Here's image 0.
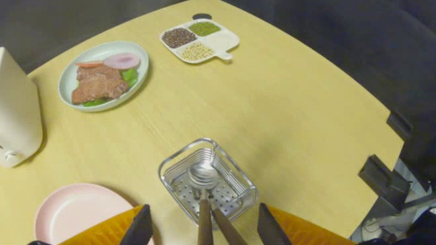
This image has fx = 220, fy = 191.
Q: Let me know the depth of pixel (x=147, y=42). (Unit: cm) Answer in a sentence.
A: That's 49.5 cm.
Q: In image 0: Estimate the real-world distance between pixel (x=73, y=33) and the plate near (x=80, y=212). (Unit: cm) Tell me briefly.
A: 57.5 cm or so.
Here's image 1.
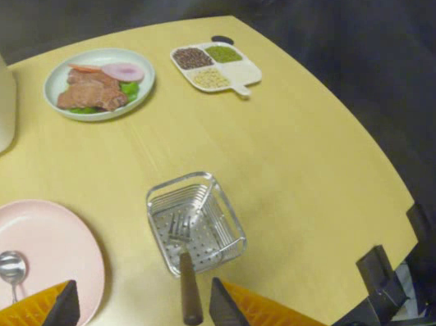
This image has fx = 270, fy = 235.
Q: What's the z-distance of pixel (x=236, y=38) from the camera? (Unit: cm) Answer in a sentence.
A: The depth is 65.2 cm.
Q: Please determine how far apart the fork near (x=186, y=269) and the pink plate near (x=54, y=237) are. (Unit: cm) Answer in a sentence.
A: My estimate is 19.3 cm.
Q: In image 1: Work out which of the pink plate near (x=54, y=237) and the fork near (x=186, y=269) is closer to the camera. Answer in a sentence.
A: The fork is closer to the camera.
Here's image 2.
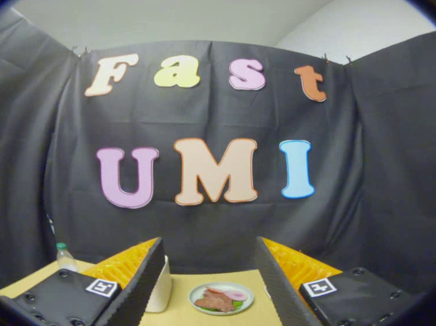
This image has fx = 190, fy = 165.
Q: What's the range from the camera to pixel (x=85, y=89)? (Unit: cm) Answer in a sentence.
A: The depth is 76.7 cm.
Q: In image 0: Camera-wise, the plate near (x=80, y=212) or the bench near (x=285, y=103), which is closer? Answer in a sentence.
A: The closer one is the plate.
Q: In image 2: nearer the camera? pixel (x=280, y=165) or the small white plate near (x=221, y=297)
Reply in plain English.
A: The small white plate near (x=221, y=297), by the look of it.
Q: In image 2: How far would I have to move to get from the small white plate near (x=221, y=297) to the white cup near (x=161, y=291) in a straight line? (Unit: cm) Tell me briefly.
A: Close to 19.0 cm.
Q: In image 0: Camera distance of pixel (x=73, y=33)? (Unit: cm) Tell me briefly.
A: Maybe 49.6 cm.
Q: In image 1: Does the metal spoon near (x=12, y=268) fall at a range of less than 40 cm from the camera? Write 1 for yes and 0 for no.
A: 1
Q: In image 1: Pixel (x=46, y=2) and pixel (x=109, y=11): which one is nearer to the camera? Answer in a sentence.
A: I'd say pixel (x=46, y=2).
